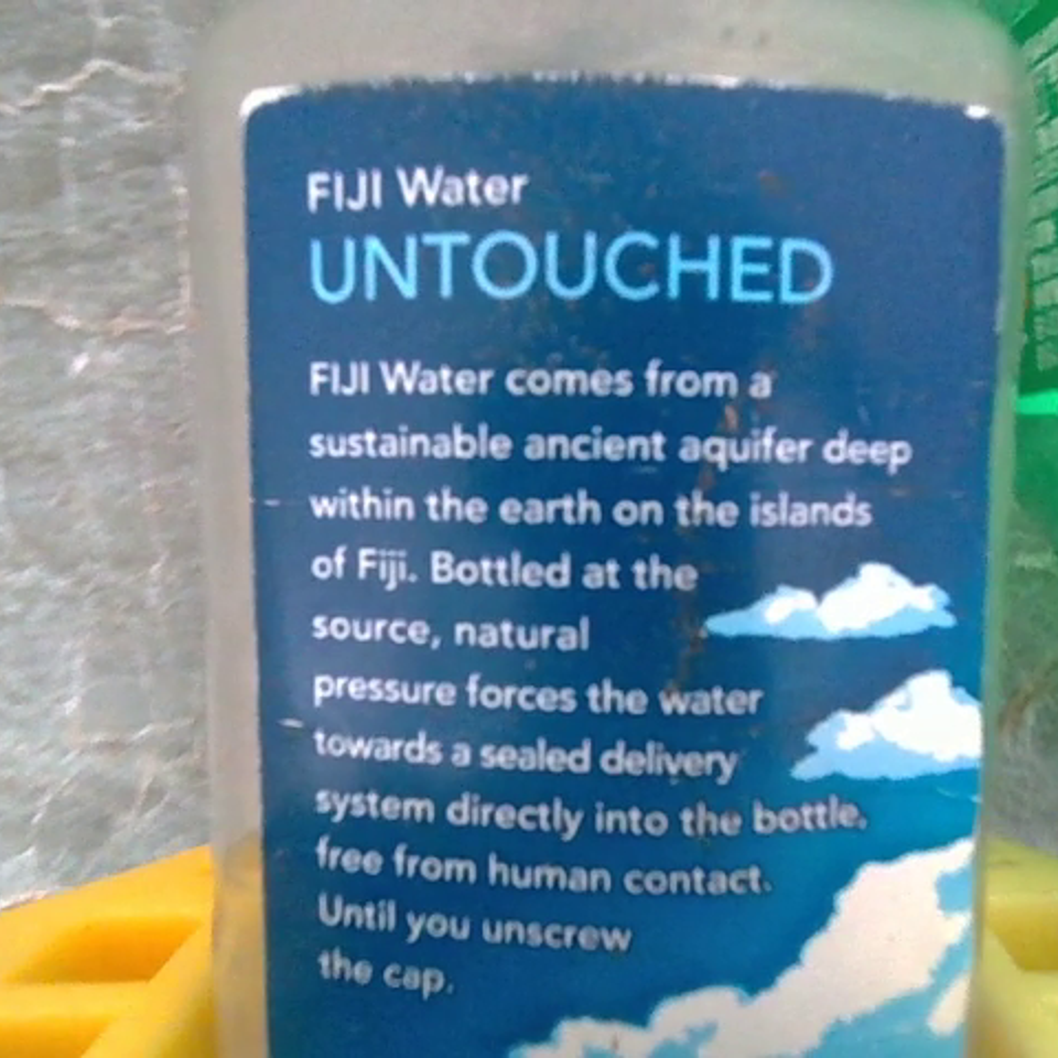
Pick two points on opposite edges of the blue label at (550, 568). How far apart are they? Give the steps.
Actual span ≈ 4.7 cm
Opposite edges: (256, 568), (984, 568)
Span in pixels = 984 − 256 = 728 px
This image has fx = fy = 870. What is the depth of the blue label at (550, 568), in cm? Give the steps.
Distance from the camera = focal length × actual span ÷ span in pixels = 870 × 4.7 ÷ 728 = 5.6 cm
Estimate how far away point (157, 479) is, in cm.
10.3
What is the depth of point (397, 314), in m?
0.053
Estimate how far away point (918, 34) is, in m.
0.054
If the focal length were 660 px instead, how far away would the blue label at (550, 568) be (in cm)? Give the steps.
Distance from the camera = focal length × actual span ÷ span in pixels = 660 × 4.7 ÷ 728 = 4.3 cm
